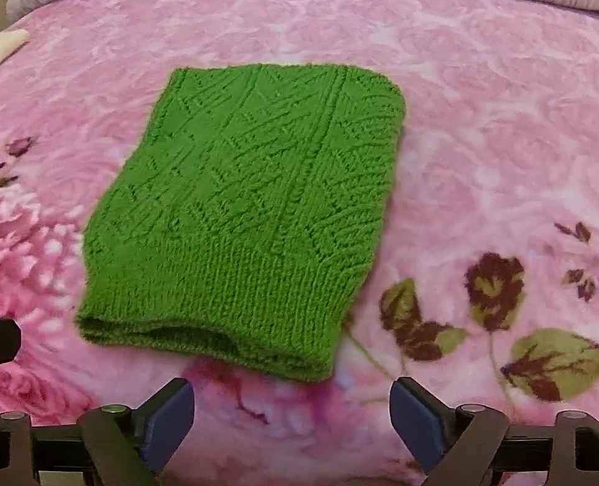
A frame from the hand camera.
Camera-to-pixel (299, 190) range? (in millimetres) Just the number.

274

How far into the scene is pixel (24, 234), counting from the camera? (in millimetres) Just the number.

335

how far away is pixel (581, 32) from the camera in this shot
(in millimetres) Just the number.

615

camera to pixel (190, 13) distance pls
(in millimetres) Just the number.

729

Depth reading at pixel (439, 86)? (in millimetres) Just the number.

478

